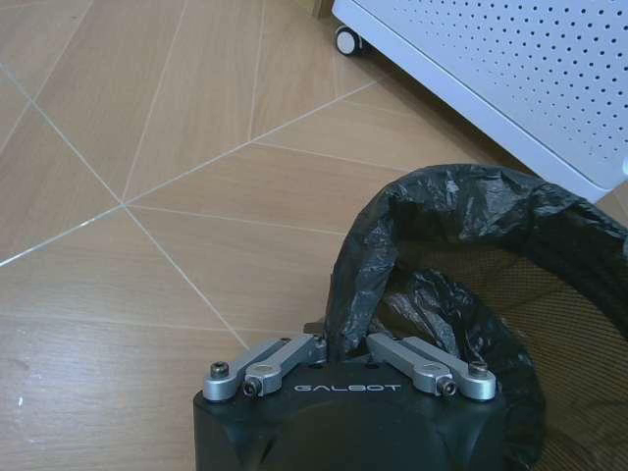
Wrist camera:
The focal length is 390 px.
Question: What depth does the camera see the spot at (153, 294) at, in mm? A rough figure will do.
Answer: 413 mm

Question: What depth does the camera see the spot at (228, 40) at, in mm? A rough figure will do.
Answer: 679 mm

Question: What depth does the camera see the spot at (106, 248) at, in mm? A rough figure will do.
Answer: 426 mm

